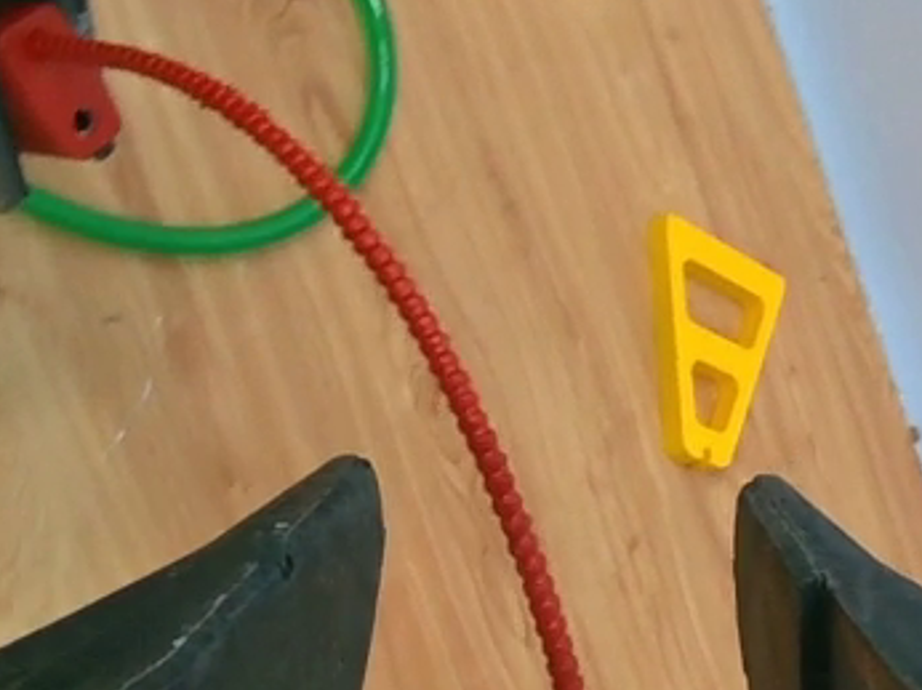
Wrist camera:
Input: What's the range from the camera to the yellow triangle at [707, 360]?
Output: around 60.2 cm
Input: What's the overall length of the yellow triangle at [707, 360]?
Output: around 12.2 cm
